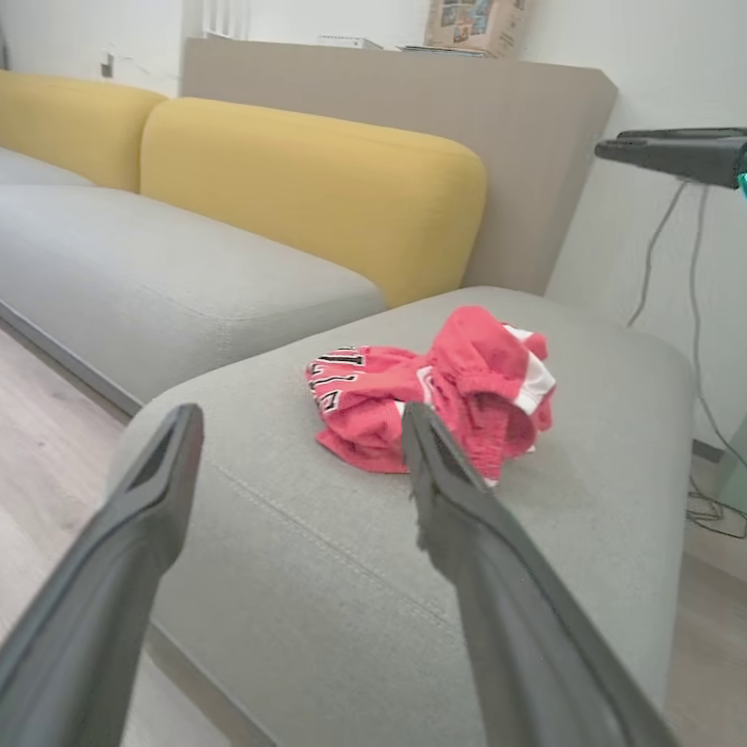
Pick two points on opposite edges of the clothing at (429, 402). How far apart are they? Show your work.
Real size ~ 20.6 cm
Edge pixels: (324, 421), (554, 381)
Size in pixels = sqrt((554 - 324)**2 + (421 - 381)**2) = 233 px
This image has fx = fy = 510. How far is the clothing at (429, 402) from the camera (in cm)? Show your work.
Distance from the camera = focal length * real size / size in pixels = 510 * 20.6 / 233 = 45.1 cm
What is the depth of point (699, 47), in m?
1.169
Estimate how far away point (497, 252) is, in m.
1.322
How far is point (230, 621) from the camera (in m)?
0.471
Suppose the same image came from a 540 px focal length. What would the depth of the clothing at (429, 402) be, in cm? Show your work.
Distance from the camera = focal length * real size / size in pixels = 540 * 20.6 / 233 = 47.7 cm
